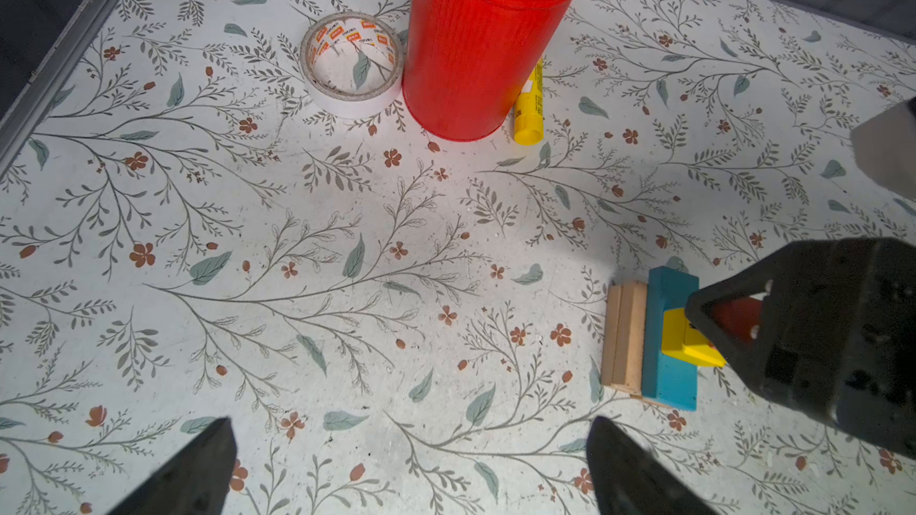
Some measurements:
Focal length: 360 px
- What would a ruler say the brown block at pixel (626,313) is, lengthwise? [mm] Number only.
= 76
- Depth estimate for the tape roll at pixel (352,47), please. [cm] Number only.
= 34.6
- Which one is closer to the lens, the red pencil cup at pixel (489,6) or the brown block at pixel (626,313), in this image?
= red pencil cup
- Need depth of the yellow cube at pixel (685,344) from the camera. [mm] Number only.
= 227
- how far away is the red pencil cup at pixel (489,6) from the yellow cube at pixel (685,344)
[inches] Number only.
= 9.1
